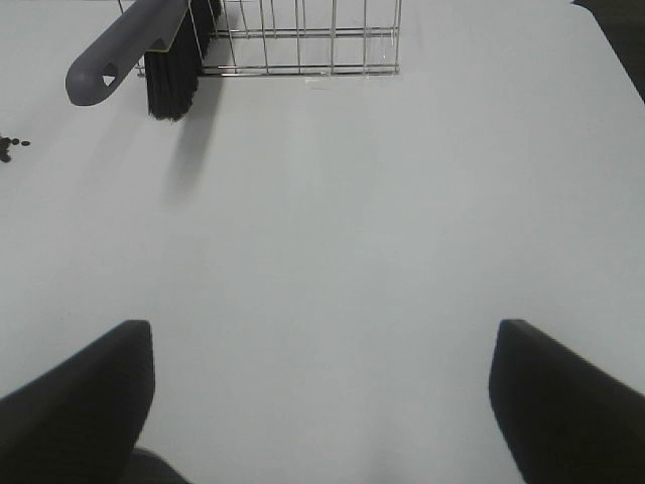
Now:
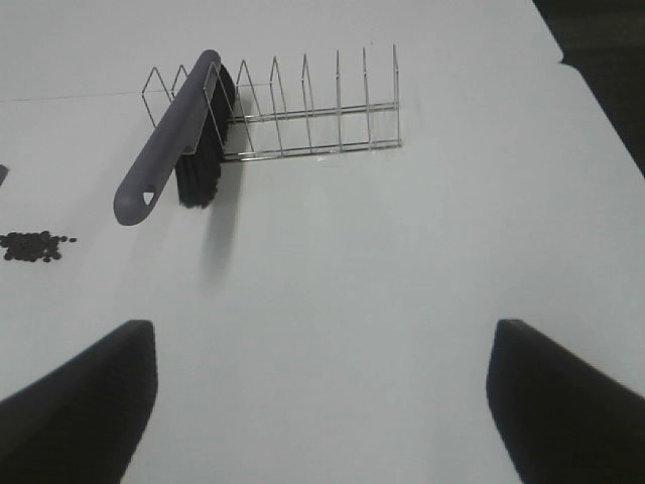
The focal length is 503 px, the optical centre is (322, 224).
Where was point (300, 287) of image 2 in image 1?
[278, 208]
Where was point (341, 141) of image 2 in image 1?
[333, 62]
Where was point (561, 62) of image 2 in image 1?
[574, 3]
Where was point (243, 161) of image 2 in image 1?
[223, 76]
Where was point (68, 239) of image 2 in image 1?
[20, 142]
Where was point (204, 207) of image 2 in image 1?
[176, 119]
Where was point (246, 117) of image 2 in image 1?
[231, 31]
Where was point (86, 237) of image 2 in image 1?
[41, 142]
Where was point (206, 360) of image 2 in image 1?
[166, 276]
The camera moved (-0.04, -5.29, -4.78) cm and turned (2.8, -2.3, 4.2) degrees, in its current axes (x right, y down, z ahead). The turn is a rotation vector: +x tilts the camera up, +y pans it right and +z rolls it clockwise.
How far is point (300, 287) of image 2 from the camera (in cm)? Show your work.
Same point in image 1: (278, 208)
Lens distortion: small
Corrected for the turn = (278, 208) rotated by (-2.8, 2.3, -4.2) degrees = (298, 235)
Parallax in y = 235 − 287 = -52 px
Pixels from centre = 235 − 224 = 11 px
Depth = (focal length × move down − pixels from centre × move ahead) / parallax = (503 × (-5.29) − 11 × (-4.78)) / (-52) = (-2660.87 − (-52.58)) / (-52) = -2608.29 / (-52) = 50.2 cm
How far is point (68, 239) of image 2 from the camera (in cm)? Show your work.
Same point in image 1: (20, 142)
Lens distortion: small
Corrected for the turn = (20, 142) rotated by (-2.8, 2.3, -4.2) degrees = (44, 190)
Parallax in y = 190 − 239 = -49 px
Pixels from centre = 190 − 224 = -34 px
Depth = (focal length × move down − pixels from centre × move ahead) / parallax = (503 × (-5.29) − (-34) × (-4.78)) / (-49) = (-2660.87 − 162.52) / (-49) = -2823.39 / (-49) = 57.6 cm
